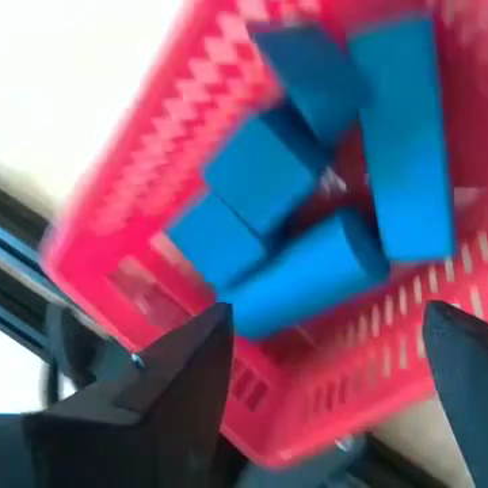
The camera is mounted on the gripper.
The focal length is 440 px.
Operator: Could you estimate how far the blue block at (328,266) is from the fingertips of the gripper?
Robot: 3.7 centimetres.
